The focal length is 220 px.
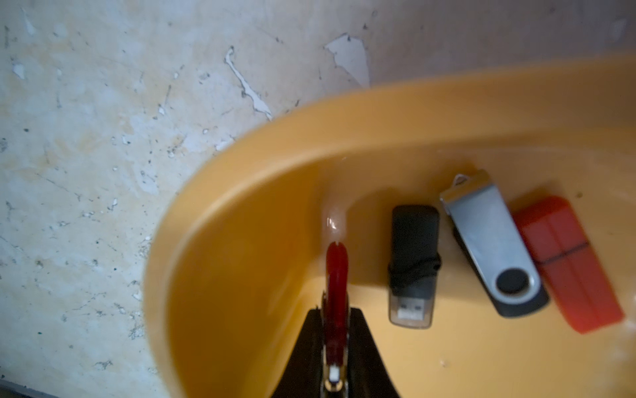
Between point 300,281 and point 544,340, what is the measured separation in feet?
0.366

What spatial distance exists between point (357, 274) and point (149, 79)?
0.403 ft

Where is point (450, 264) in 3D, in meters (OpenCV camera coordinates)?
(0.053, 0.028, 0.095)

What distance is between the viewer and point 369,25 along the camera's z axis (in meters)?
0.075

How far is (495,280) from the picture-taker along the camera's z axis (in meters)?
0.083

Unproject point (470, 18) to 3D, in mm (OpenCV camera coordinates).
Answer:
(46, -52, 70)

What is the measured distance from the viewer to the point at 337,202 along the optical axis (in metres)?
0.095

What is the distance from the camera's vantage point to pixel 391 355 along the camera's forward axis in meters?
0.119

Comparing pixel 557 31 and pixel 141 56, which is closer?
pixel 557 31

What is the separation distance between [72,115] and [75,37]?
3.5 cm

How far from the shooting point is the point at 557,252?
7.8 cm

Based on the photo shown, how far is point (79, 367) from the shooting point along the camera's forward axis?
201mm

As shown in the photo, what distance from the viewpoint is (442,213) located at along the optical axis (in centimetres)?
8.8

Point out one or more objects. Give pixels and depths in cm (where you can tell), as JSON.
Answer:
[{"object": "black capped drive", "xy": [413, 255], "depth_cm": 8.9}, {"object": "dark red usb flash drive", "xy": [336, 275]}, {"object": "orange-red drive", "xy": [568, 262], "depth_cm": 7.9}, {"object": "yellow storage box", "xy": [241, 179]}, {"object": "silver swivel drive", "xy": [489, 241], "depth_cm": 7.9}]

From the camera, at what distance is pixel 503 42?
7.1 cm
